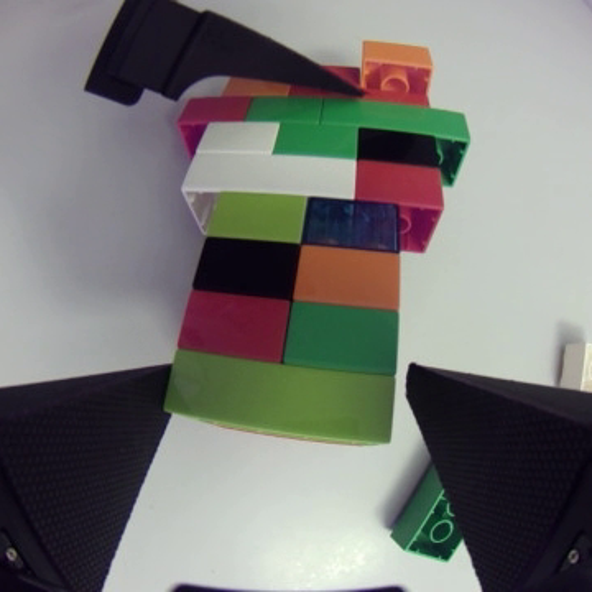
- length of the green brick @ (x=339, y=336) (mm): 31
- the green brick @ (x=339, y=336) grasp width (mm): 18
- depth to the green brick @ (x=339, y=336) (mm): 103
